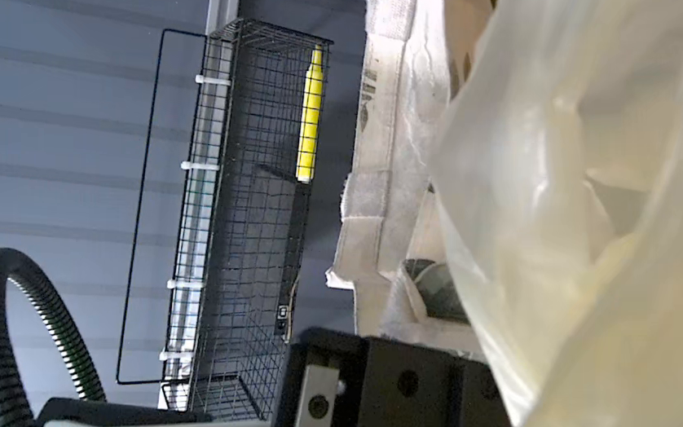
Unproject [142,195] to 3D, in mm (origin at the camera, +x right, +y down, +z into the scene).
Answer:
(-215, -22, 644)

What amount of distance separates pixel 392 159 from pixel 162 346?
0.38 meters

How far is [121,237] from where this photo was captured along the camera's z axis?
2.129ft

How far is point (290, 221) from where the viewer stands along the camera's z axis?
0.52 m

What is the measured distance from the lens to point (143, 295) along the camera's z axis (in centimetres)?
65.9

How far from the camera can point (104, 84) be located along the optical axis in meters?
0.62

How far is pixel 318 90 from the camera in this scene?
0.51m

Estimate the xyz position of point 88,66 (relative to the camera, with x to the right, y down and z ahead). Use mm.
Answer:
(-266, -152, 618)

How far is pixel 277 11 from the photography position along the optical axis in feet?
2.09

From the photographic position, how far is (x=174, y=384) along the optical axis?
651mm

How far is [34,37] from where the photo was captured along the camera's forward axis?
1.992 feet

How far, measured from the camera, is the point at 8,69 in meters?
0.61

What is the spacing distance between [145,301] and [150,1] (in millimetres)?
313

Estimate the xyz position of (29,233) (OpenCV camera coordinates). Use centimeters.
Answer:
(-32.3, 1.5, 63.5)

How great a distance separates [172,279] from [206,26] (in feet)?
0.87

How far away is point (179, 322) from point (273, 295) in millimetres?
103
